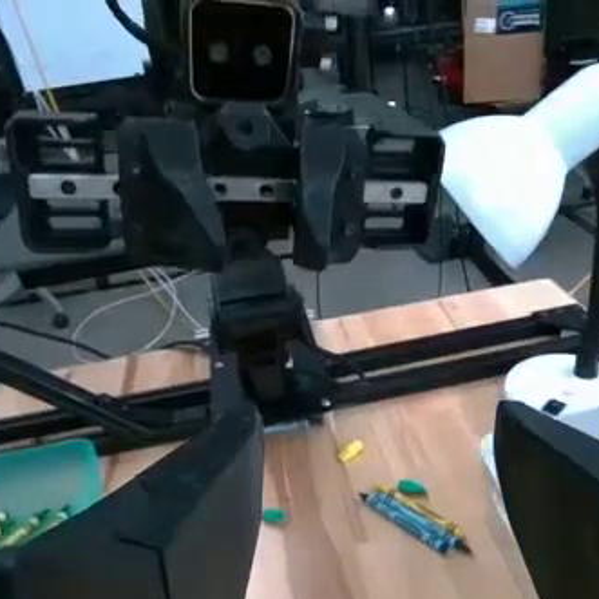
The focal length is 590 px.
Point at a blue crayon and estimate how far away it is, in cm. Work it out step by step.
Position in the image: (413, 522)
Endpoints: (370, 494), (456, 549)
Span in pixels = sqrt((456 - 370)**2 + (549 - 494)**2) = 102 px
True span ~ 8.7 cm
Distance = focal length * true span / span in pixels = 590 * 8.7 / 102 = 50.3 cm
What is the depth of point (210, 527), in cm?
7.0
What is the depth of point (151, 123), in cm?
22.0
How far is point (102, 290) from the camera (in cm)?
282.3
